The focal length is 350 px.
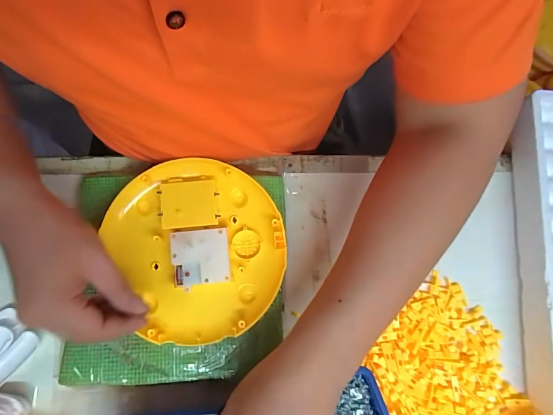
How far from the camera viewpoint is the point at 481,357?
0.380m

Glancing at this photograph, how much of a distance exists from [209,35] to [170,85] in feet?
0.191

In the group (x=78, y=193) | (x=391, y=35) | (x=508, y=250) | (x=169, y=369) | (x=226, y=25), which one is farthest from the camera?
(x=508, y=250)

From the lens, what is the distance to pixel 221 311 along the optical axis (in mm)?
350

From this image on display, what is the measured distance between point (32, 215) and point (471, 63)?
1.086ft

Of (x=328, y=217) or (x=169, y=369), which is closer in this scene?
(x=169, y=369)

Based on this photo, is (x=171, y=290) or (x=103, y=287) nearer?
(x=103, y=287)

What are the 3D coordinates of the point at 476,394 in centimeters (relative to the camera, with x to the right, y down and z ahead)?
(20.2, 19.1, 36.9)

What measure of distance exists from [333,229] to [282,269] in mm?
89

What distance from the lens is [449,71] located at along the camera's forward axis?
241 millimetres

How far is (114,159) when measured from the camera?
0.396 m

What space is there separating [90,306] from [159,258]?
0.108 metres

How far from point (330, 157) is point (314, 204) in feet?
0.202

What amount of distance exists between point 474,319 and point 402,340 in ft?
0.280

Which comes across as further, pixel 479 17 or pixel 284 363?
pixel 284 363

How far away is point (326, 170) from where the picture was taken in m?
0.415

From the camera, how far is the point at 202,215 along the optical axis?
1.146 feet

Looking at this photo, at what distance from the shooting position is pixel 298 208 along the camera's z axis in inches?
15.71

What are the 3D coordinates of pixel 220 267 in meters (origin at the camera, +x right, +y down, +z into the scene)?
(-0.055, 0.058, 0.334)

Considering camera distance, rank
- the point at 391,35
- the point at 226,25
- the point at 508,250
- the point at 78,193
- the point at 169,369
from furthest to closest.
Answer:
1. the point at 508,250
2. the point at 78,193
3. the point at 169,369
4. the point at 391,35
5. the point at 226,25

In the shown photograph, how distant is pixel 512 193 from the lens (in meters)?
0.422

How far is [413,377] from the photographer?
36.3 centimetres

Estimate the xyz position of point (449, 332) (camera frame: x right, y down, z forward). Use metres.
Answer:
(0.184, 0.134, 0.385)
